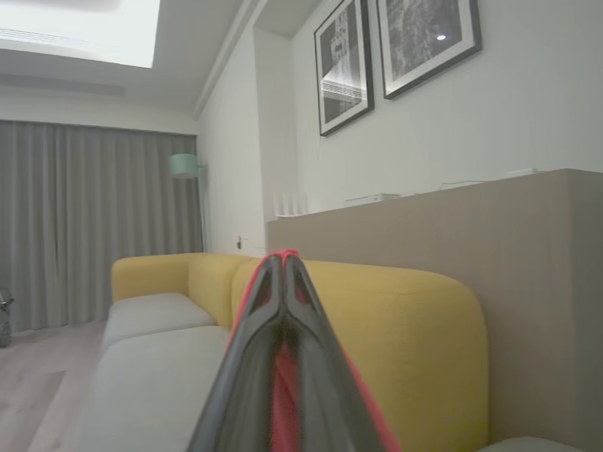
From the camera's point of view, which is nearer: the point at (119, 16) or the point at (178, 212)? point at (119, 16)
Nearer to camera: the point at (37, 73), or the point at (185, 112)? point at (37, 73)
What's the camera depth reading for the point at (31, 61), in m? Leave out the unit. 2.48
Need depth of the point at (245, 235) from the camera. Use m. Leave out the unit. 2.24
